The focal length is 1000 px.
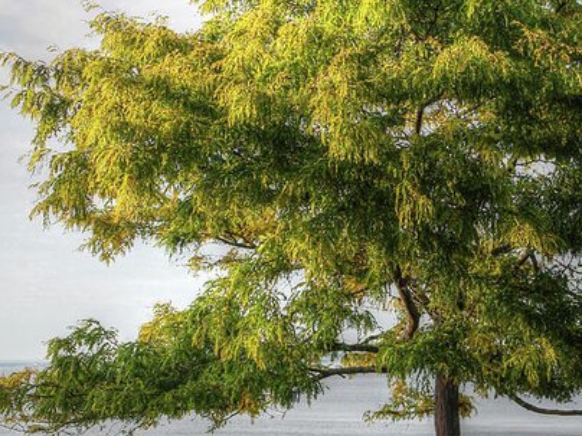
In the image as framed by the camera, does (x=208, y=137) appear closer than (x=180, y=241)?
Yes

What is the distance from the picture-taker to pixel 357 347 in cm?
1498

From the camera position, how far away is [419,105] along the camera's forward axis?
13345 mm

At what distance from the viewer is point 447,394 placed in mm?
15624

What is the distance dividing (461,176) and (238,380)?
410 centimetres

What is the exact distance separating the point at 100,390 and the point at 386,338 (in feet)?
13.0

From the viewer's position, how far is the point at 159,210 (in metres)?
15.6

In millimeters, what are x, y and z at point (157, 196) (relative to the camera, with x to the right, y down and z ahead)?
(-1749, -286, 13365)

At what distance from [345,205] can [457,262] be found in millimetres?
1718

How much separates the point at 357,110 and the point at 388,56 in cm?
160

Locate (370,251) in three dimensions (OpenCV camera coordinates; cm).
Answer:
(102, 42, 1281)

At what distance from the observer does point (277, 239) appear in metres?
13.4

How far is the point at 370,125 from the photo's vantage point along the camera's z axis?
11700 mm

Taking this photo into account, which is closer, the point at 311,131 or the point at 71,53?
the point at 311,131

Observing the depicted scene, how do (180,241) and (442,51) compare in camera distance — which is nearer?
(442,51)

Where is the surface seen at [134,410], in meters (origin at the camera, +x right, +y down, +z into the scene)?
(-2.13, 2.64, 13.96)

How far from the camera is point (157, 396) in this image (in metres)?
14.0

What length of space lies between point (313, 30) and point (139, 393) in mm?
5461

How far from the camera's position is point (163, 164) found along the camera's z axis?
12840 mm

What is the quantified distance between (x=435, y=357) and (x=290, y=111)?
12.2ft

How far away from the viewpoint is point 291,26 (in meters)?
13.1
